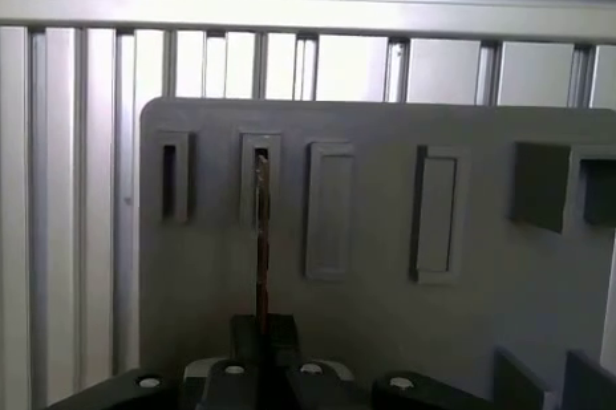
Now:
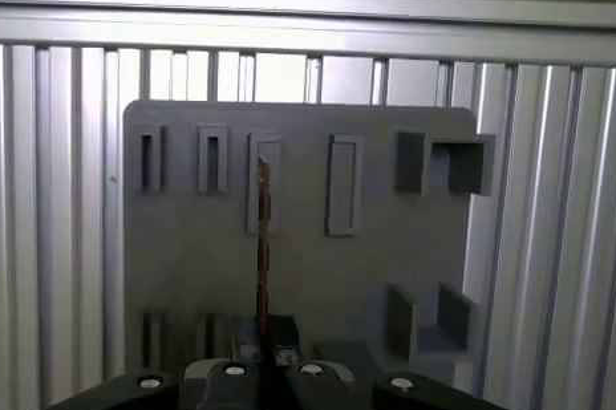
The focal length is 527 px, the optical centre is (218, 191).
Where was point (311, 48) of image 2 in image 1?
[395, 28]
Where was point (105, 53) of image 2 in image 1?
[118, 36]
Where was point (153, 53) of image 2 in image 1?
[180, 36]
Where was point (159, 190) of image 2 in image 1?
[187, 220]
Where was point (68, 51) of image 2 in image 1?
[70, 33]
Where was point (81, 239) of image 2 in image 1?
[86, 278]
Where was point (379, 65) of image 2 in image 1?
[486, 51]
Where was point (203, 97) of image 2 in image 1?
[247, 94]
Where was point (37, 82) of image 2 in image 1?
[32, 74]
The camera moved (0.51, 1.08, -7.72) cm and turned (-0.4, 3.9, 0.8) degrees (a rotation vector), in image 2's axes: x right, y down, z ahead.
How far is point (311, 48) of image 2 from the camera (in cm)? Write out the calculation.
Same point in image 1: (395, 28)
Lens distortion: small
With the camera's turn undone = (395, 28) rotated by (0.4, -3.9, -0.8) degrees = (354, 25)
Shift in x = 354 - 311 = 43 px
Pixels from centre = 354 - 218 = 136 px
Depth = (focal length * move right - pixels from centre * move ahead) / shift = (527 * 0.51 - 136 * (-7.72)) / 43 = (268.77 - (-1049.92)) / 43 = 1318.69 / 43 = 30.7 cm
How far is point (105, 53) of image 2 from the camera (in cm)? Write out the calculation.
Same point in image 1: (118, 36)
Lens distortion: small
With the camera's turn undone = (118, 36) rotated by (0.4, -3.9, -0.8) degrees = (78, 31)
Shift in x = 78 - 105 = -27 px
Pixels from centre = 78 - 218 = -140 px
Depth = (focal length * move right - pixels from centre * move ahead) / shift = (527 * 0.51 - (-140) * (-7.72)) / (-27) = (268.77 - 1080.8) / (-27) = -812.03 / (-27) = 30.1 cm
